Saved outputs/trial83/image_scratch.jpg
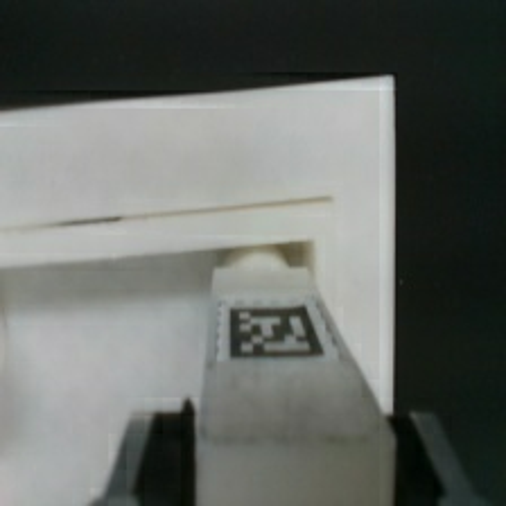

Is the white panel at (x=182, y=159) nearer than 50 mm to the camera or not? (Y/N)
N
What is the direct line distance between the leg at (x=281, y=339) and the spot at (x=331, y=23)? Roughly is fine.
89 mm
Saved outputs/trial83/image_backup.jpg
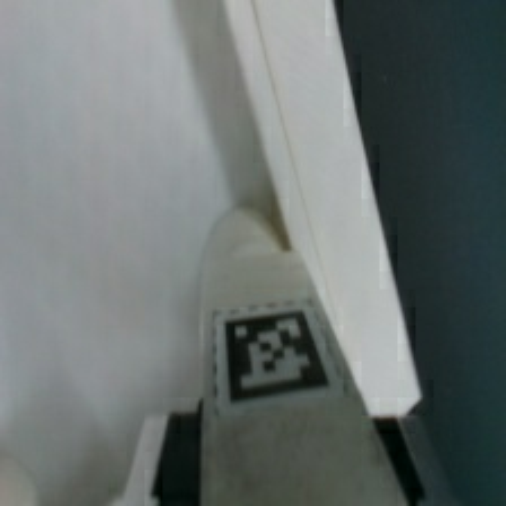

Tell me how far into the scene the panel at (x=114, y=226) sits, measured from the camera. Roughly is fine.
133 mm
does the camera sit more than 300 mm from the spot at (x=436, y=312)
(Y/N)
N
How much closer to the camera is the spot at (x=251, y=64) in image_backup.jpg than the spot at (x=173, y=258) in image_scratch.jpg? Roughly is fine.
39 mm
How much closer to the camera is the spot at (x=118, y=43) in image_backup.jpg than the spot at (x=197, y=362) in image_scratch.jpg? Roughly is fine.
24 mm
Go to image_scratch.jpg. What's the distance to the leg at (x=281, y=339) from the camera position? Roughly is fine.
81 mm
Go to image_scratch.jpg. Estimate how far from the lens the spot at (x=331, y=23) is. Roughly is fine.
141 mm
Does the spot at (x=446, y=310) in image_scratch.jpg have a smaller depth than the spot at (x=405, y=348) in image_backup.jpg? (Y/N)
N
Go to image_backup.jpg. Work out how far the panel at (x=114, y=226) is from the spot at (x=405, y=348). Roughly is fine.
109 mm
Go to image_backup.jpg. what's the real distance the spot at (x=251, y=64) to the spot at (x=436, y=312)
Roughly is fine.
110 mm
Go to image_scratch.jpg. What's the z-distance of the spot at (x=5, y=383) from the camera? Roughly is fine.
145 mm
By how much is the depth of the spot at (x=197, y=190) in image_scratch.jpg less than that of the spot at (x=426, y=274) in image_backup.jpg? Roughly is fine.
42 mm
